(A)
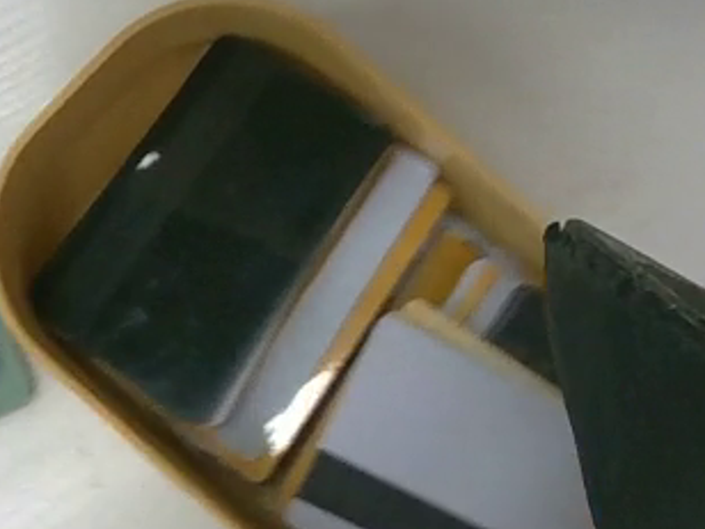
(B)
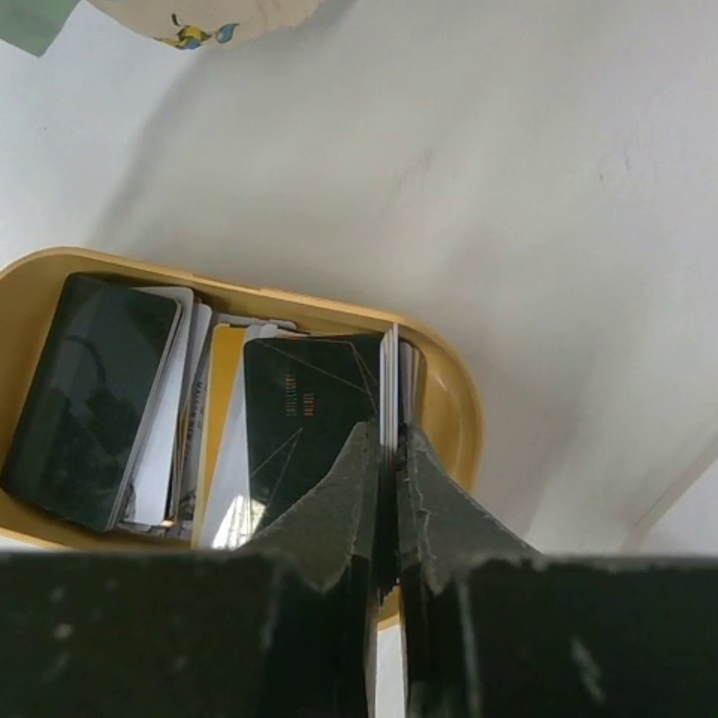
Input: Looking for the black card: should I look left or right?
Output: left
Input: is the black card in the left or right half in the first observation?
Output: left
